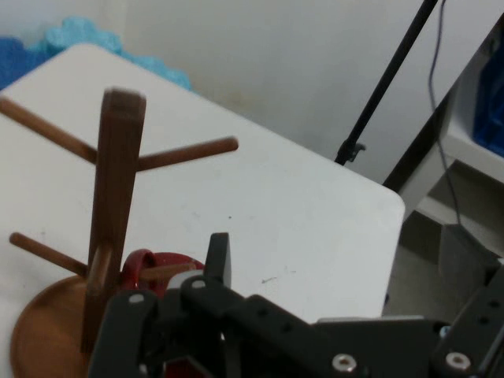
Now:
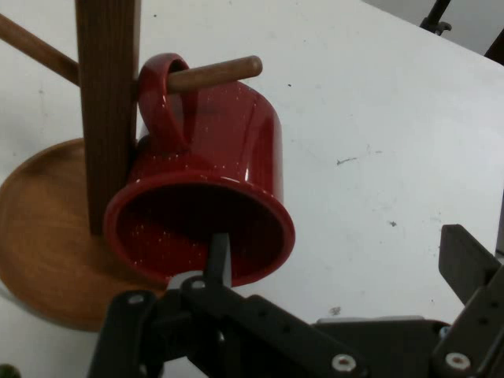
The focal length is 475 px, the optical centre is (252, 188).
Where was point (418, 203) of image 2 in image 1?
[319, 313]
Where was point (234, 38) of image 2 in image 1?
[190, 179]
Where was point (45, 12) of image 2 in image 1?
[47, 163]
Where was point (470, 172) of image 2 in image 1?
[360, 286]
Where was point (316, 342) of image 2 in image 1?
on the gripper
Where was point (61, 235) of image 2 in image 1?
[60, 353]
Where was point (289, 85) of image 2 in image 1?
[230, 217]
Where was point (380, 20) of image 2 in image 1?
[304, 157]
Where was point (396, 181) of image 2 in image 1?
[305, 296]
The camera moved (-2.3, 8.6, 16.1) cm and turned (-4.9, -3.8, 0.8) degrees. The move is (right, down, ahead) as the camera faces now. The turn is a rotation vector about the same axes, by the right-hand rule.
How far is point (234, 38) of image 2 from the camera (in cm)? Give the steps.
Same point in image 1: (190, 179)
Lens distortion: small
Corrected for the turn = (190, 179) rotated by (4.9, 3.8, -0.8) degrees = (221, 139)
Shift in y = 139 - 38 = 101 px
Pixels from centre = 139 - 188 = -49 px
Depth = (focal length * move down - pixels from centre * move ahead) / shift = (475 * 8.6 - (-49) * 16.1) / 101 = (4085 - (-788.9)) / 101 = 4873.9 / 101 = 48.3 cm
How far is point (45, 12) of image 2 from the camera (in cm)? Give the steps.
Same point in image 1: (47, 163)
Lens distortion: small
Corrected for the turn = (47, 163) rotated by (4.9, 3.8, -0.8) degrees = (81, 126)
Shift in y = 126 - 12 = 114 px
Pixels from centre = 126 - 188 = -62 px
Depth = (focal length * move down - pixels from centre * move ahead) / shift = (475 * 8.6 - (-62) * 16.1) / 114 = (4085 - (-998.2)) / 114 = 5083.2 / 114 = 44.6 cm
